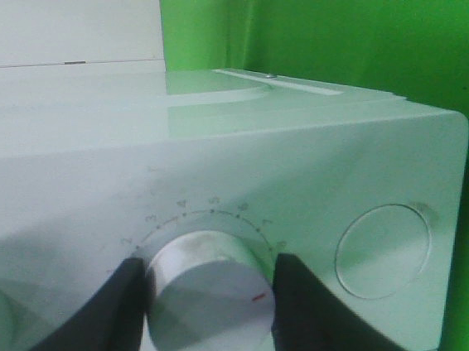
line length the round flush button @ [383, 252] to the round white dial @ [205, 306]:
6.3 cm
